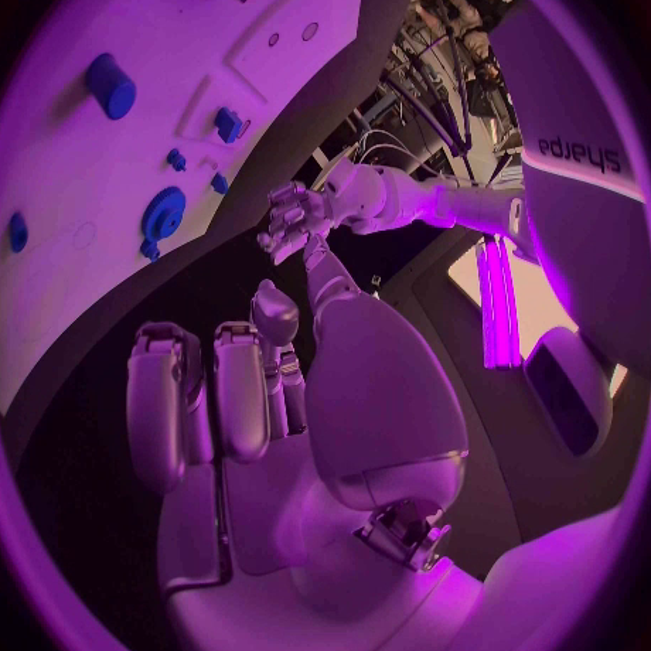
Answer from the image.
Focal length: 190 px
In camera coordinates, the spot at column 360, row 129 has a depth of 42.0 in.
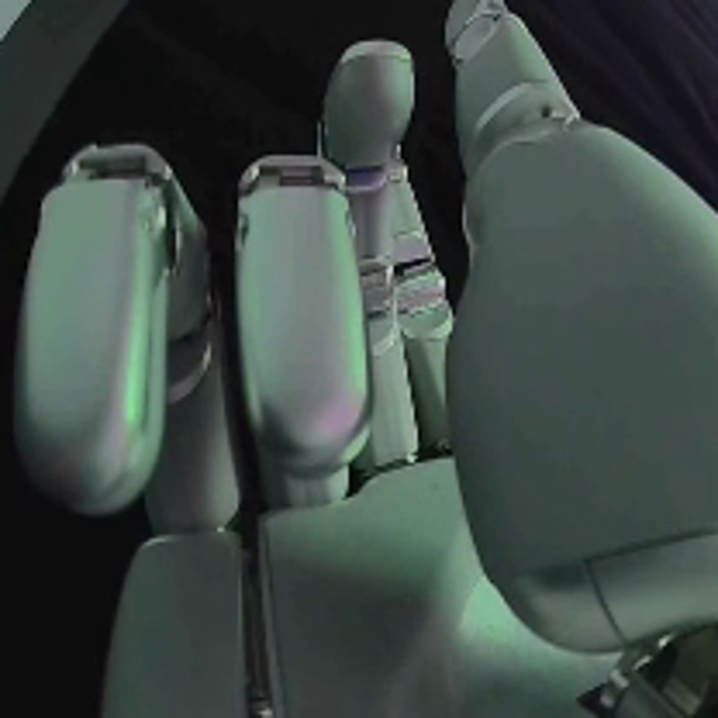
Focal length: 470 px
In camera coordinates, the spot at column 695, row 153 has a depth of 37.5 in.
